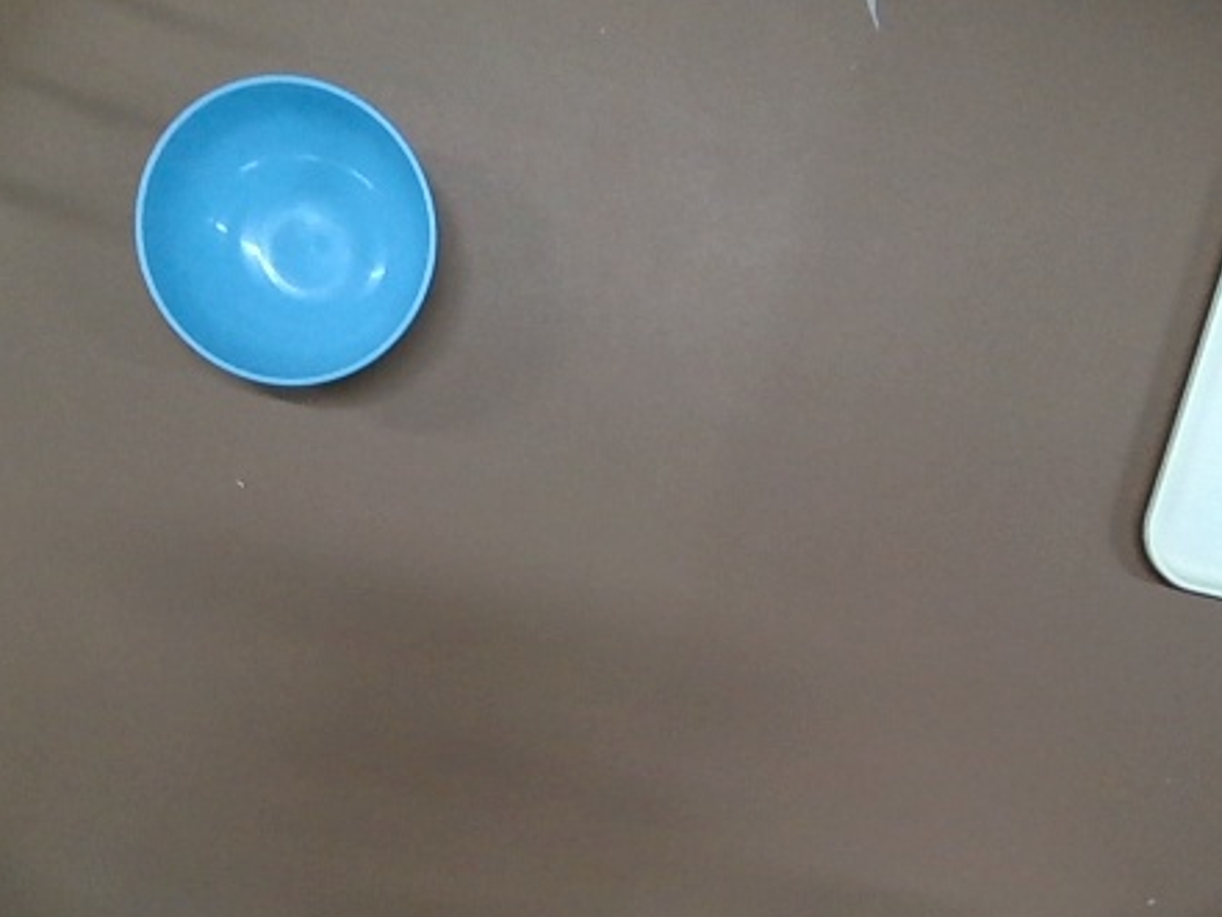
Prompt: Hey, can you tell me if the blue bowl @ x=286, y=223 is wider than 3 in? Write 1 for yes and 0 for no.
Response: 1

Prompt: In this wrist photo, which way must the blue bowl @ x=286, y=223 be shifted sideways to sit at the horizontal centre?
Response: right

